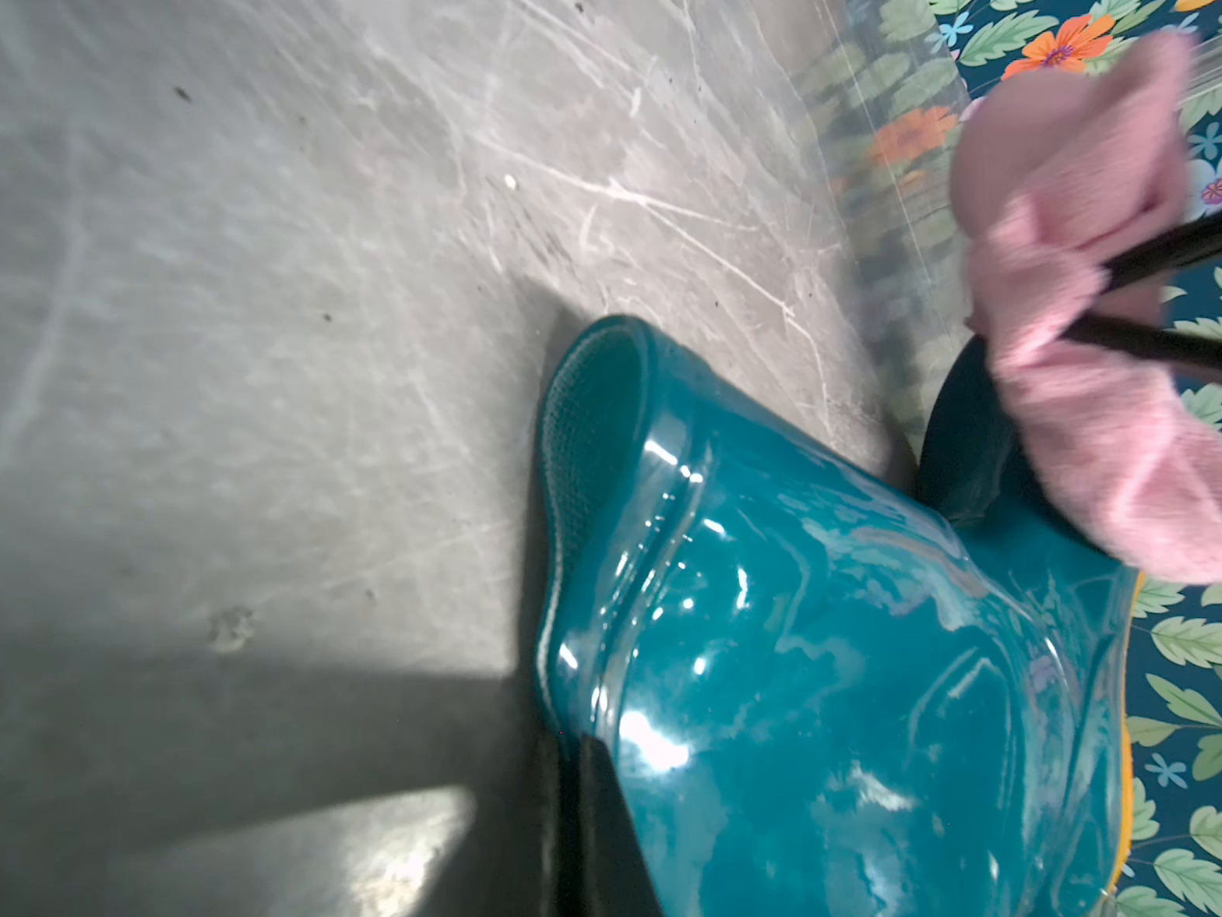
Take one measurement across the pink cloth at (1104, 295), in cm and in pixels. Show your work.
Actual size ≈ 17.4 cm
Opposite edges: (1058, 71), (1163, 578)
Size in pixels = √((1163 − 1058)² + (578 − 71)²) = 518 px
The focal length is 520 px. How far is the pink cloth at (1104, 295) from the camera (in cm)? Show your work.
Depth = focal length × actual size ÷ size in pixels = 520 × 17.4 ÷ 518 = 17.5 cm
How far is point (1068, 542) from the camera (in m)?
0.198
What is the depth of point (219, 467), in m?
0.070
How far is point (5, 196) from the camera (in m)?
0.060
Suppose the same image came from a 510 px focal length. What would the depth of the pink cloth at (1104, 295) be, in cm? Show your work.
Depth = focal length × actual size ÷ size in pixels = 510 × 17.4 ÷ 518 = 17.1 cm
